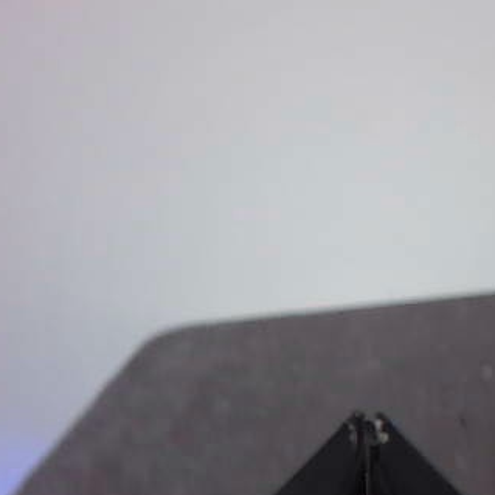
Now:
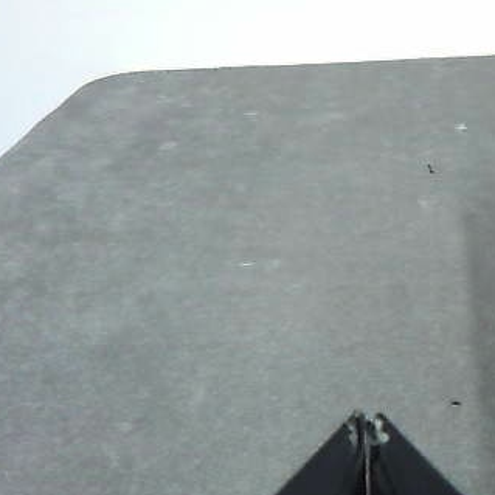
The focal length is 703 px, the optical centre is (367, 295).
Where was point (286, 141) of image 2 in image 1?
[328, 396]
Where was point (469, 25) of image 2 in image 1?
[487, 267]
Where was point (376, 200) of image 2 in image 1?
hidden
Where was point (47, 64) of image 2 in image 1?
[113, 324]
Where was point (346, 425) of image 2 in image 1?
on the gripper
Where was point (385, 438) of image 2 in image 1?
on the gripper
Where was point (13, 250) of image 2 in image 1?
out of view
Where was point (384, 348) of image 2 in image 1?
out of view
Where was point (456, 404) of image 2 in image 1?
out of view
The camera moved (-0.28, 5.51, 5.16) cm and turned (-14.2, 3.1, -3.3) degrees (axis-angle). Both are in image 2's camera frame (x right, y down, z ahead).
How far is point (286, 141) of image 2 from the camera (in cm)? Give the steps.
Same point in image 1: (328, 396)
Lens distortion: small
With the camera's turn undone = (328, 396) rotated by (14.2, -3.1, 3.3) degrees = (289, 217)
Disparity in y = 217 - 141 = 76 px
Pixels from centre = 217 - 295 = -78 px
Depth = (focal length * move down - pixels from centre * move ahead) / disparity = (703 * 5.51 - (-78) * 5.16) / 76 = (3873.53 - (-402.48)) / 76 = 4276.01 / 76 = 56.3 cm
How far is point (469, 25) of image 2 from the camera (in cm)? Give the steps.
Same point in image 1: (487, 267)
Lens distortion: small
With the camera's turn undone = (487, 267) rotated by (14.2, -3.1, 3.3) degrees = (459, 94)
Disparity in y = 94 - 25 = 69 px
Pixels from centre = 94 - 295 = -201 px
Depth = (focal length * move down - pixels from centre * move ahead) / disparity = (703 * 5.51 - (-201) * 5.16) / 69 = (3873.53 - (-1037.16)) / 69 = 4910.69 / 69 = 71.2 cm
